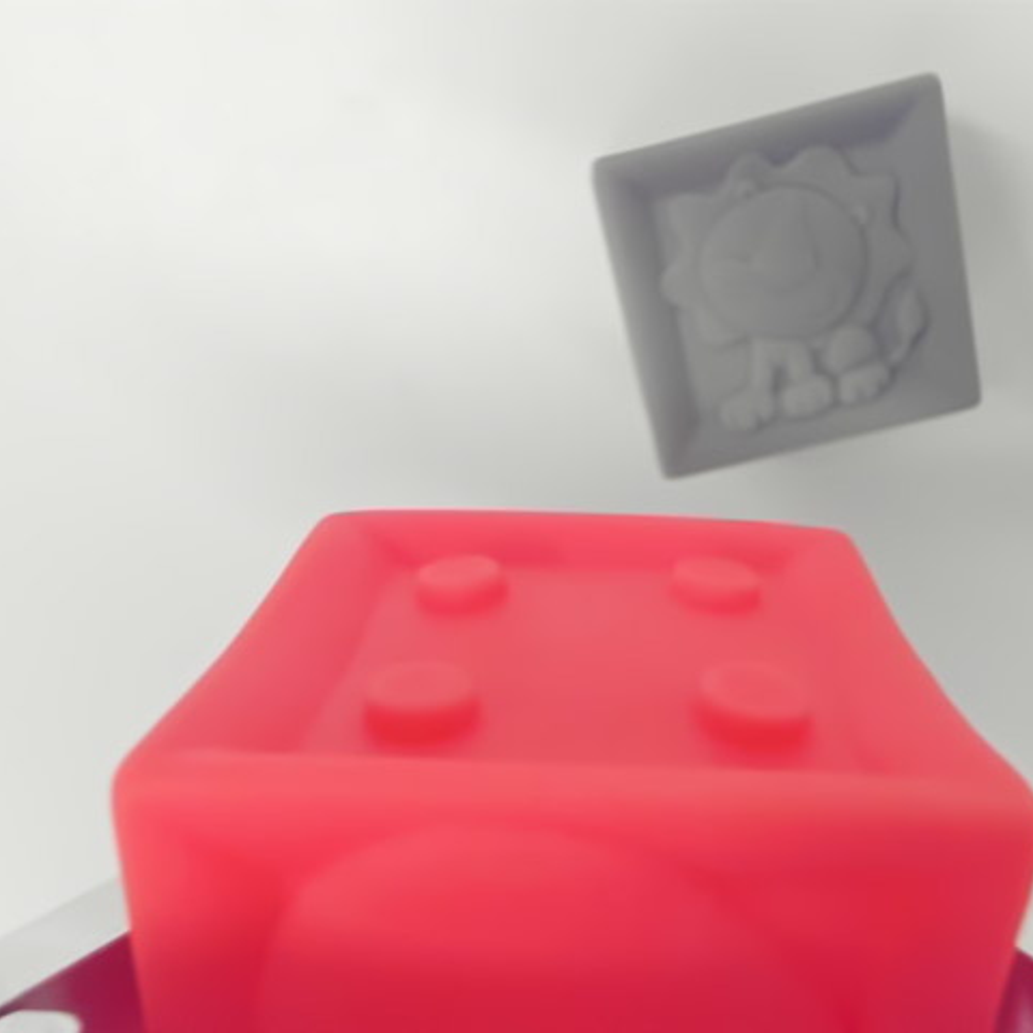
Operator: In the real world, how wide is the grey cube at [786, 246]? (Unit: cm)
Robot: 5.4 centimetres
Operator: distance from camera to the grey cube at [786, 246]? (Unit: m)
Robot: 0.175 metres
